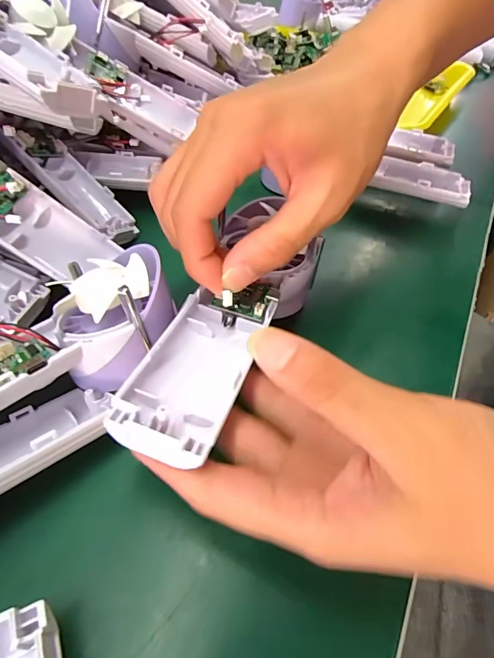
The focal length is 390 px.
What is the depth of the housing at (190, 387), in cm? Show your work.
Edges: (257, 283), (171, 467)
Physical span: about 9.0 cm
Apparent span = sqrt((257 - 171)^2 + (467 - 283)^2) = 203 px
Depth = focal length * physical span / apparent span = 390 * 9.0 / 203 = 17.3 cm
